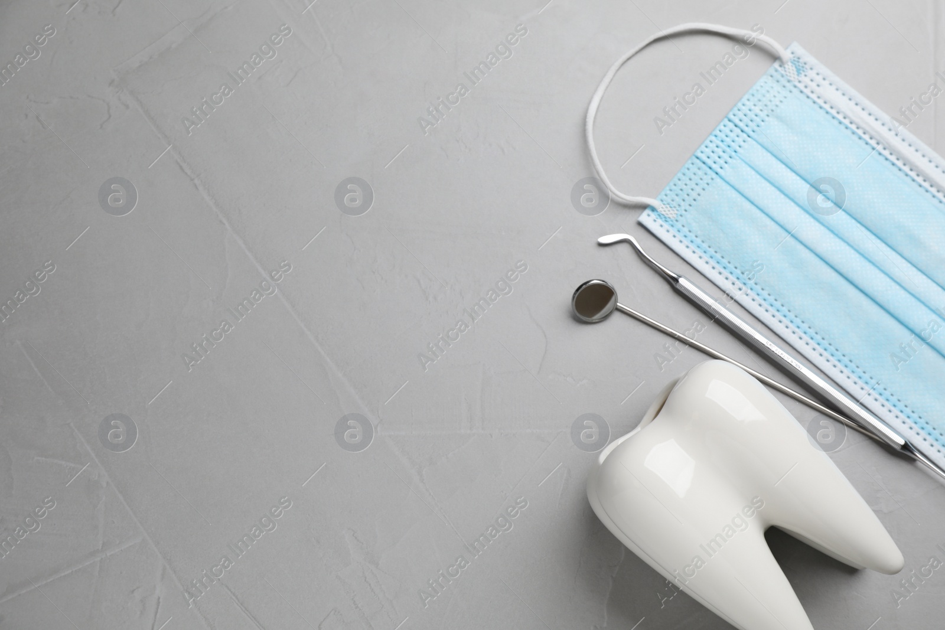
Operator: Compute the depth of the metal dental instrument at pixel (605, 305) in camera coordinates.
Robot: 31.4 cm
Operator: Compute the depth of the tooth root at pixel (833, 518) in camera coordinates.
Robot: 26.5 cm
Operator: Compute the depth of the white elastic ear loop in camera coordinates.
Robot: 32.9 cm
